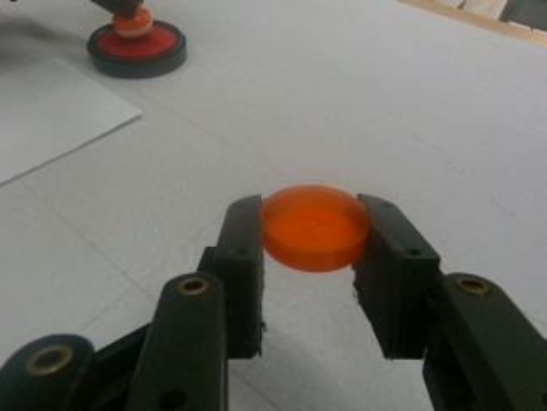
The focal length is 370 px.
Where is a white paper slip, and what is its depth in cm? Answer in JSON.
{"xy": [5, 124], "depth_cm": 21.2}
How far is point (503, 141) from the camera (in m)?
0.236
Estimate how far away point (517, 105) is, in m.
0.267
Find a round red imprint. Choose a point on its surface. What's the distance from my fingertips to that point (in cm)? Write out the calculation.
Where the fingertips would meet: pixel (305, 226), depth: about 11.2 cm
Round red imprint: pixel (152, 43), depth: about 26.5 cm
Ahead = object depth - fingertip depth = 26.5 - 11.2 = 15.3 cm
Right of the fingertips: about -9.7 cm
Down from the fingertips: about -12.2 cm
Total distance = sqrt(ahead^2 + right^2 + down^2) = sqrt(15.3^2 + (-9.7)^2 + (-12.2)^2) = 21.8 cm
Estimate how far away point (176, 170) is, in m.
0.196
